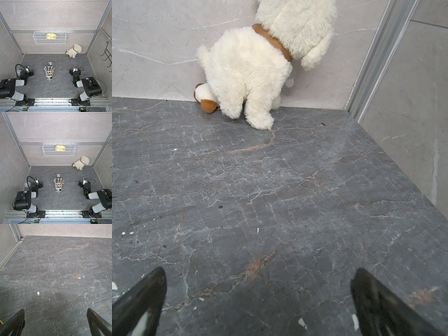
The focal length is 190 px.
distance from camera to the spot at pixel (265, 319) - 15.1 cm
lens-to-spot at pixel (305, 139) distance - 34.5 cm
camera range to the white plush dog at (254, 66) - 29.0 cm
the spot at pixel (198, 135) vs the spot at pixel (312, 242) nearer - the spot at pixel (312, 242)
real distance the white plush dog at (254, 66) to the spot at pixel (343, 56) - 22.6 cm
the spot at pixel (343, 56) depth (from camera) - 41.4 cm
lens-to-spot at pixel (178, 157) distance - 25.5 cm
